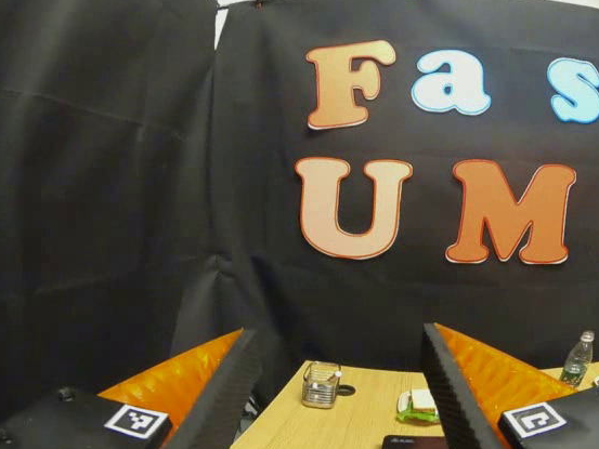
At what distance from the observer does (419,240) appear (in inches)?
30.62

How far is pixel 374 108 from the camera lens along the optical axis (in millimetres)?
790

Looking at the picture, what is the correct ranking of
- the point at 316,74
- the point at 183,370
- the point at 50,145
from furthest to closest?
the point at 316,74 → the point at 50,145 → the point at 183,370

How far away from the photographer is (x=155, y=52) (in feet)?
2.327

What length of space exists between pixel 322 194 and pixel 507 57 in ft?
2.081

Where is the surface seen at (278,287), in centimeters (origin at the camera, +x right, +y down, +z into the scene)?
(-5.7, 19.1, 91.1)

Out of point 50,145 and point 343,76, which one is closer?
point 50,145

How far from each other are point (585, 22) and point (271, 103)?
98.9 centimetres

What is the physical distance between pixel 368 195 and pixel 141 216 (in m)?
0.545

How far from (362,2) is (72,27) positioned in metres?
0.772

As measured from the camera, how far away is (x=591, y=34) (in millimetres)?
565

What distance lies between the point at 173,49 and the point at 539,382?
993 mm

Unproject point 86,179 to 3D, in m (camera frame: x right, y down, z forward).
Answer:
(-0.432, -0.087, 0.598)

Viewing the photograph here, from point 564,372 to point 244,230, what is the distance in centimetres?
88.1

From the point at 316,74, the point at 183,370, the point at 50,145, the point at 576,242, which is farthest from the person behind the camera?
the point at 316,74

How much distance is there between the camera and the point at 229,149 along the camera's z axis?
936mm

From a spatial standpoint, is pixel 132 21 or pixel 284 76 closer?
pixel 132 21

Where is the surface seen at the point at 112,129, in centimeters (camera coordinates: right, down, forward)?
(-41.0, -21.5, 64.1)

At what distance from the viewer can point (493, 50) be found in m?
0.675

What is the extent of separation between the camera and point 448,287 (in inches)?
30.06

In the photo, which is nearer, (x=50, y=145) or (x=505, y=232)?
(x=50, y=145)

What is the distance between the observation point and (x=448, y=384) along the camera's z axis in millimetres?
95

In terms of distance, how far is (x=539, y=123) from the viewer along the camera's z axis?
2.151 feet
